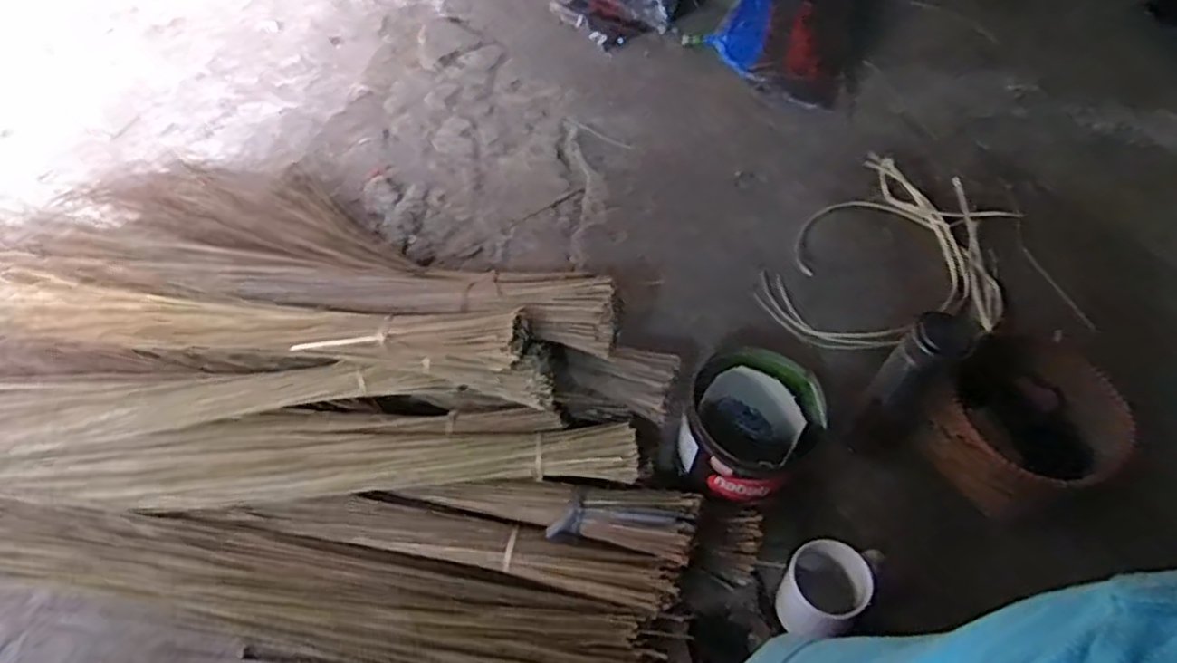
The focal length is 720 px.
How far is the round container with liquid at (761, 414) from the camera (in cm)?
82.0
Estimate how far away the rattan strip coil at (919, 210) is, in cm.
106.1
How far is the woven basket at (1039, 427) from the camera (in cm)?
87.0
